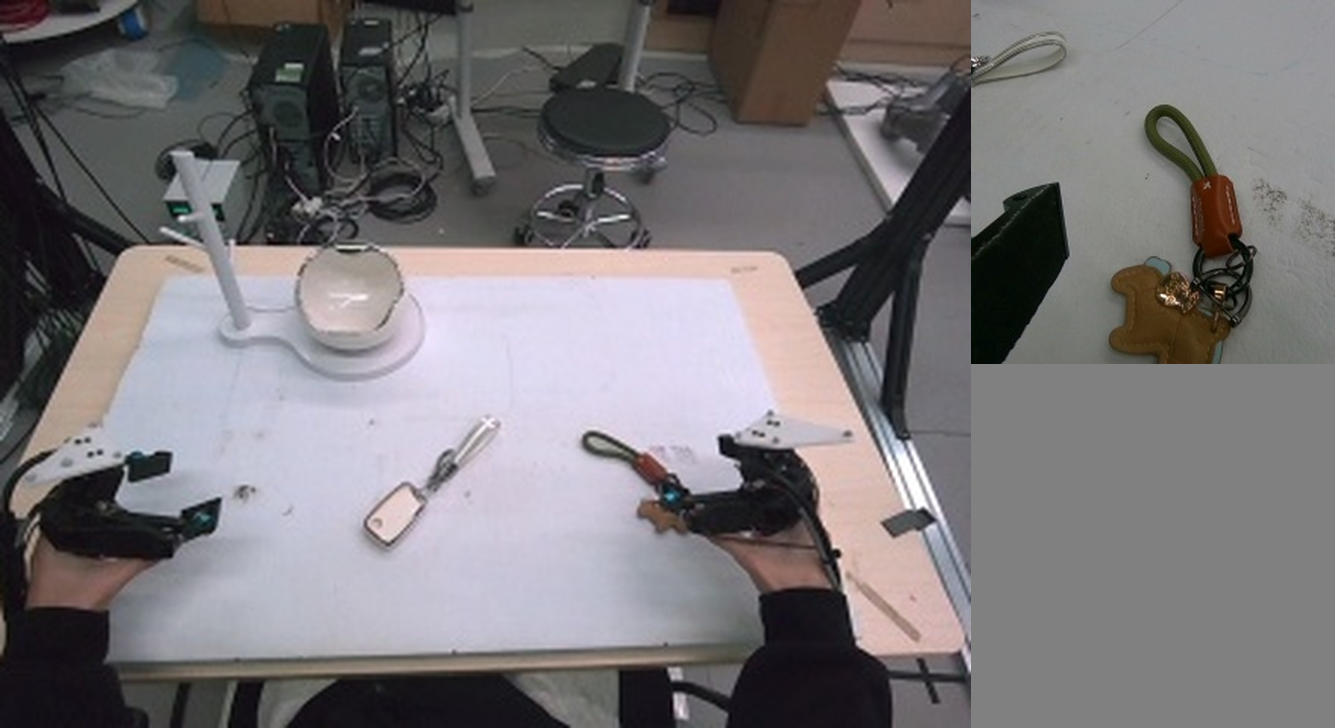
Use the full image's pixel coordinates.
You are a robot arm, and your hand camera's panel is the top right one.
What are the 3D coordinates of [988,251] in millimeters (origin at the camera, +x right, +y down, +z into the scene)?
(-31, 13, 66)

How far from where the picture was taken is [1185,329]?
133 mm

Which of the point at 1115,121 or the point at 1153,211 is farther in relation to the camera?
the point at 1115,121

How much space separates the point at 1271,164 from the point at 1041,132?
14.6 cm

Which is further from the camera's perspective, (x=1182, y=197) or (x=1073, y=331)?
(x=1182, y=197)

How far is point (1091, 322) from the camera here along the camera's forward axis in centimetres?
14.4

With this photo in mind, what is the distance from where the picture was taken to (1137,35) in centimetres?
27.7

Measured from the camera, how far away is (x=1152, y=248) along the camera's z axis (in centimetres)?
16.1

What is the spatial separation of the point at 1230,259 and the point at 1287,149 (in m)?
0.078

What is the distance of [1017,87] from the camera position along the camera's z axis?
0.255 metres

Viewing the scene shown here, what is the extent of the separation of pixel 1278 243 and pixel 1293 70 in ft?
0.450

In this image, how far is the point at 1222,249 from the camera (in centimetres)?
14.6

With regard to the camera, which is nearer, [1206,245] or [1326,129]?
[1206,245]

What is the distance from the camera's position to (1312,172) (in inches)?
6.82

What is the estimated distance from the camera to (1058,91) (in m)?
0.244

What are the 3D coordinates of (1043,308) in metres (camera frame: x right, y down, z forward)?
(-0.048, 0.056, 0.151)

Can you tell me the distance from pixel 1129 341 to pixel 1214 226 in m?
0.060
